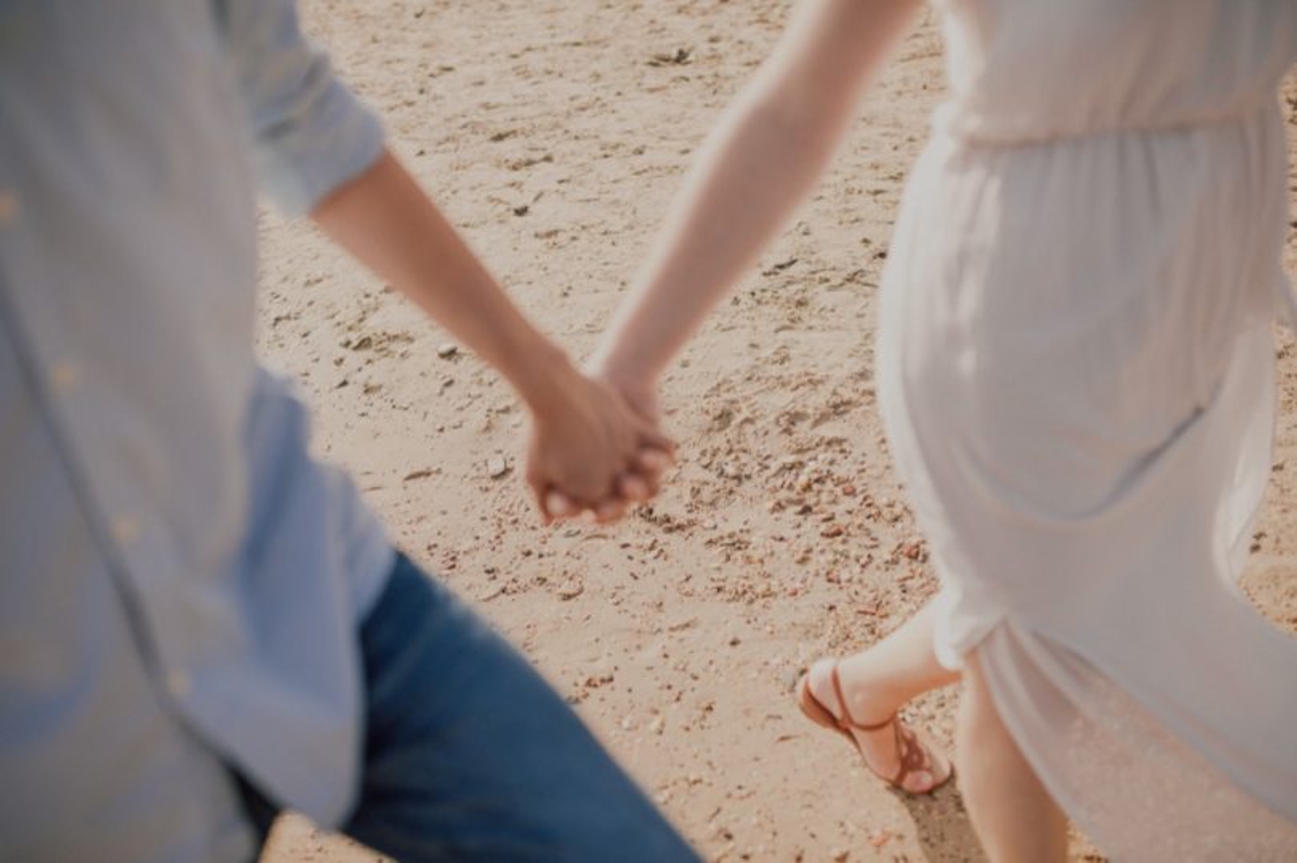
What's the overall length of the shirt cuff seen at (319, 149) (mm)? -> 116mm, roughly.
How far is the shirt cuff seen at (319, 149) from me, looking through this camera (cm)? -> I'd say 154cm.
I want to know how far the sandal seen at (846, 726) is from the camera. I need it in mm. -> I'd say 2196mm.
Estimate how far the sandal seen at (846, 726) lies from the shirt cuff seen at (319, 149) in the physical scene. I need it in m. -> Best guess: 1.05m.
